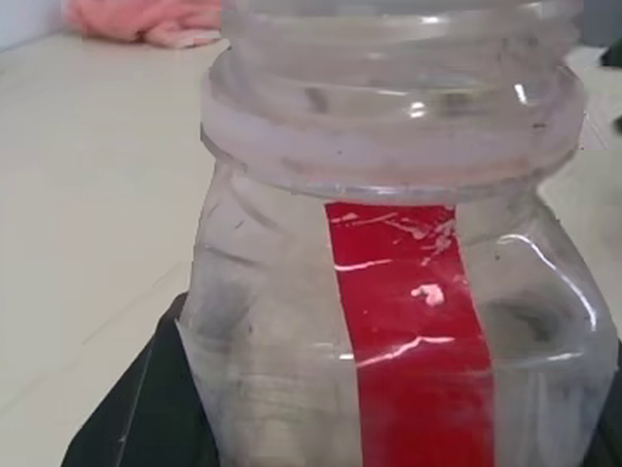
is the spot at <133, 316> more distant from the lens than the spot at <410, 290>
(Y/N) Y.
From the camera, how far is the spot at <612, 405>, in centimeters? Roughly is fine. Just the number. 7
Depth of the spot at <528, 168> from the viewer, in centimeters? Roughly is fine. Just the number. 6
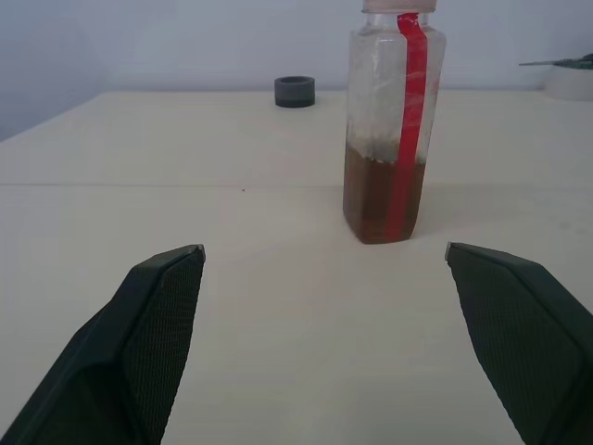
is the spot at <384, 265> more distant from the lens than the spot at <84, 104>
(Y/N) N.
From the camera, how far is the spot at <160, 327>, in centimeters? Roughly is fine. Just the number. 7
Depth of the spot at <539, 311> from the viewer, in centimeters? Roughly is fine. Just the number. 7
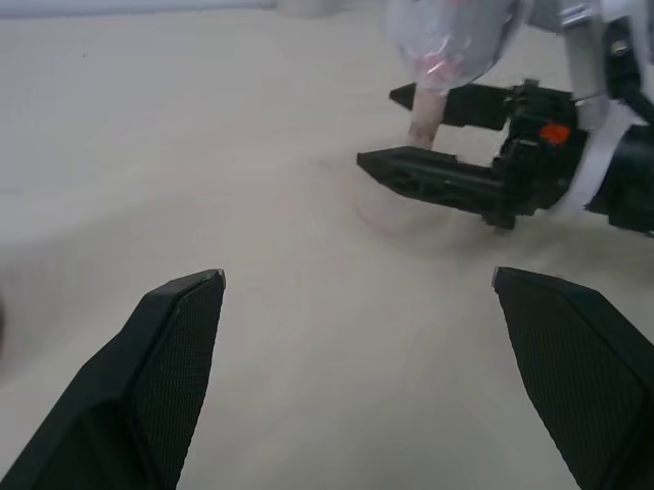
is the spot at <609, 177> more distant from the lens than the spot at <132, 333>
(Y/N) Y.
From the camera, how far is the spot at <513, 141>, in centimeters? Roughly is fine. Just the number. 19
Depth of the spot at <403, 165> from the viewer, in centimeters? Roughly is fine. Just the number. 21
